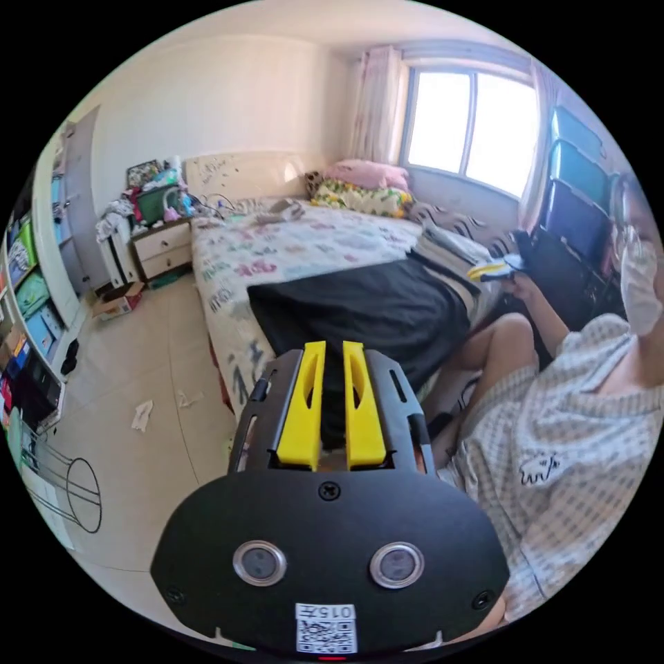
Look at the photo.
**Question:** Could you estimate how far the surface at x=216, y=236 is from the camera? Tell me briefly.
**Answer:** About 862 millimetres from the camera.

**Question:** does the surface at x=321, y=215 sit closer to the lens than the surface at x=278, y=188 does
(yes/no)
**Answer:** yes

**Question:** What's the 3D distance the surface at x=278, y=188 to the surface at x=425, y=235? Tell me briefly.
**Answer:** Somewhere around 2311 millimetres.

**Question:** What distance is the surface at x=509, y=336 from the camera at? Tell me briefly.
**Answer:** The camera is 534 millimetres from the surface at x=509, y=336.

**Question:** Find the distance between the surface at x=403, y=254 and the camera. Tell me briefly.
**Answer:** Maybe 780 millimetres.

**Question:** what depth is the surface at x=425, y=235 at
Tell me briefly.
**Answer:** 692 millimetres from the camera.

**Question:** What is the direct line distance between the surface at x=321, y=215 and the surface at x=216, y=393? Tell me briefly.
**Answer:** roughly 1352 millimetres

